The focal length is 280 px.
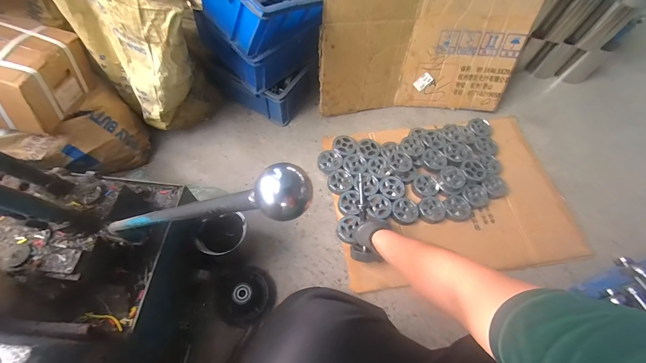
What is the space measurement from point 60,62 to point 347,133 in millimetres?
792

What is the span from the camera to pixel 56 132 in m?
0.706

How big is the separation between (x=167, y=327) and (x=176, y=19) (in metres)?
0.602

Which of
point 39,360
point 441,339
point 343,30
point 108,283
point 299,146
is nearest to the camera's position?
point 39,360

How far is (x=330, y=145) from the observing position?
37.57 inches

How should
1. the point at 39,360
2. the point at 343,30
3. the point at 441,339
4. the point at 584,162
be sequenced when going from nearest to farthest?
the point at 39,360, the point at 441,339, the point at 343,30, the point at 584,162

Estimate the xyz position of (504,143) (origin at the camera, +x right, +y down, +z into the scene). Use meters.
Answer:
(0.646, -0.136, 1.006)

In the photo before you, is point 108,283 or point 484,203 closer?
point 108,283

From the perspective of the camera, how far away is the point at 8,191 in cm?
34.3

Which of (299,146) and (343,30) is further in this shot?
(299,146)

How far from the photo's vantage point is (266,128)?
39.58 inches

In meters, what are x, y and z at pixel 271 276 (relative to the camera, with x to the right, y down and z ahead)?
(-0.140, 0.257, 0.766)

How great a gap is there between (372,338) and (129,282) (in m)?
0.449

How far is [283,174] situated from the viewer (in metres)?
0.141

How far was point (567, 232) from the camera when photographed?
888 mm

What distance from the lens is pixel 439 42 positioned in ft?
3.091

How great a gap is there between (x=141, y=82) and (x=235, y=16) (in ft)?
0.941

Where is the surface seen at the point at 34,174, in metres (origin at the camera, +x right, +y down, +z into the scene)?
(-0.432, -0.010, 0.423)

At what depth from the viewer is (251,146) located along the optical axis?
38.00 inches

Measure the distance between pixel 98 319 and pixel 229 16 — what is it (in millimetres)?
681

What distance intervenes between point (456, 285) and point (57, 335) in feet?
1.725

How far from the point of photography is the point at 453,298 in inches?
15.26

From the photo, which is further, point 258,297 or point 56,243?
point 258,297
